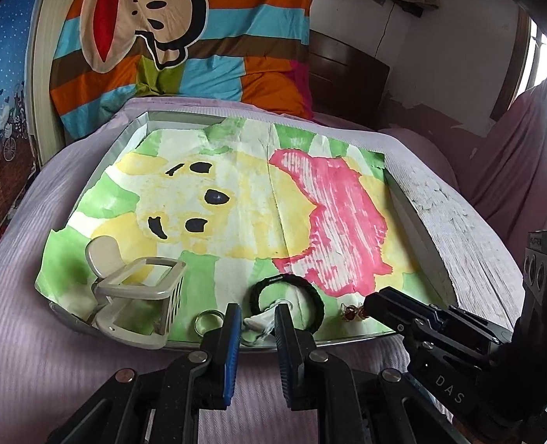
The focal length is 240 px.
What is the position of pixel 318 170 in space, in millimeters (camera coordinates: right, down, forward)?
(57, -67, 300)

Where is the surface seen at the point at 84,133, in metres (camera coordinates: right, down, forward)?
(-0.872, -0.460, 0.817)

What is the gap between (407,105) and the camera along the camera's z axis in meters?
1.269

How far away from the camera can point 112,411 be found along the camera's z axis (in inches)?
1.52

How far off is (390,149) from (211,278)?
41.5 centimetres

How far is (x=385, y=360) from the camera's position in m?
0.155

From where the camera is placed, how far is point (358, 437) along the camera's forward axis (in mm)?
38

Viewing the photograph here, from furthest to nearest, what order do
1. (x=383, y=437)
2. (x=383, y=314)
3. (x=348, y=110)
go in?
(x=348, y=110) → (x=383, y=314) → (x=383, y=437)

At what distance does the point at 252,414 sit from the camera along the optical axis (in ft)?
0.338

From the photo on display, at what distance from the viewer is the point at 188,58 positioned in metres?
0.900

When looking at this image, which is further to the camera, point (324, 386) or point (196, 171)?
point (196, 171)

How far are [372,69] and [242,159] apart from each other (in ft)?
5.273

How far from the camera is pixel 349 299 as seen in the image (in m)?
0.190

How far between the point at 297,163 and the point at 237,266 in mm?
168

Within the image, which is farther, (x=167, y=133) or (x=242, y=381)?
(x=167, y=133)

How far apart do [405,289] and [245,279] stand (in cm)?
17.5

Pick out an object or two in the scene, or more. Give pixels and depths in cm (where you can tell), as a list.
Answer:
- shallow tray (422, 235): 26.8 cm
- black hair tie (316, 294)
- small ring (209, 322)
- white hair clip (262, 322)
- paper (346, 252): 22.7 cm

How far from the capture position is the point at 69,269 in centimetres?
10.2
